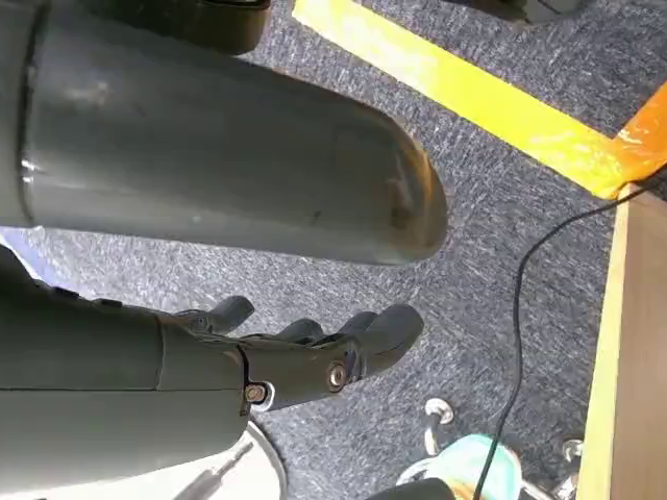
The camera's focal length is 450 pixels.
(1) The spot at x=288, y=448 is further than the spot at x=471, y=57 by how much?
Solution: ~0.511 m
(2) Range to the spot at x=443, y=30?
Solution: ~0.663 m
(3) Are the camera and the spot at x=582, y=344 separated by more than 2 m? Return a boolean.
Solution: false
(4) Is it more than 0.4 m from the camera to the spot at x=579, y=258? Return a boolean.
Solution: true
(5) Can you measure the spot at x=498, y=297 to the spot at x=471, y=57?
Solution: ~0.373 m
(6) What depth does the camera see the spot at x=583, y=310 at?
Solution: ~0.701 m
(7) Does the spot at x=498, y=297 fall at a range of less than 0.4 m from the camera? Return a boolean.
Solution: false
